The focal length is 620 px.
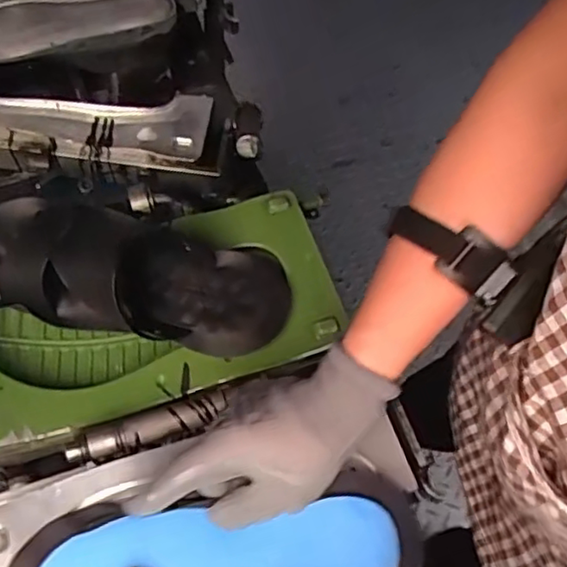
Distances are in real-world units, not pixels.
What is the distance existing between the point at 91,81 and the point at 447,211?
2.095 ft

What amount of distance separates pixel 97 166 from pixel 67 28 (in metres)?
0.188

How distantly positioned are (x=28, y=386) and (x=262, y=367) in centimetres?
19.7

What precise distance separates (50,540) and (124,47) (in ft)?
1.878

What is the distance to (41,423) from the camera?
502 mm

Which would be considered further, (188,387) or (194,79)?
(194,79)

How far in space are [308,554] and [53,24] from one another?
2.075ft

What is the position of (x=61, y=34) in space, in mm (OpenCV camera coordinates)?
(-255, -287, 702)

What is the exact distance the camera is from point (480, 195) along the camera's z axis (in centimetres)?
38.6

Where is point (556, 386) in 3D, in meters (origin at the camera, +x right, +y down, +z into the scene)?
(0.159, 0.060, 0.372)

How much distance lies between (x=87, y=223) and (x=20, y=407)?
166mm

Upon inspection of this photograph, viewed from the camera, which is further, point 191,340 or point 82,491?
point 191,340

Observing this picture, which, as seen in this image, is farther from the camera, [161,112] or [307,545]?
[161,112]

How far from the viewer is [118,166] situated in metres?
0.662

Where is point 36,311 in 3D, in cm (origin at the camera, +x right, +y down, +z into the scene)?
(-21.8, 2.5, 54.2)

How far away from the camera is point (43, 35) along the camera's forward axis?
0.701 metres

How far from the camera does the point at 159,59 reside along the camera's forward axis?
910 millimetres

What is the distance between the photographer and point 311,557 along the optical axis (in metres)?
0.443

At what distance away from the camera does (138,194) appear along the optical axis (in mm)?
596

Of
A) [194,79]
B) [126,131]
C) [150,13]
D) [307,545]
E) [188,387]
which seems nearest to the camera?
[307,545]

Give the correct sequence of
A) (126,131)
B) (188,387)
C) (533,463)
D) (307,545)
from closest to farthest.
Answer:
(533,463)
(307,545)
(188,387)
(126,131)

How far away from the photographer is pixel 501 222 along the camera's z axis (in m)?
0.393

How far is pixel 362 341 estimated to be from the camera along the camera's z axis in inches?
16.15
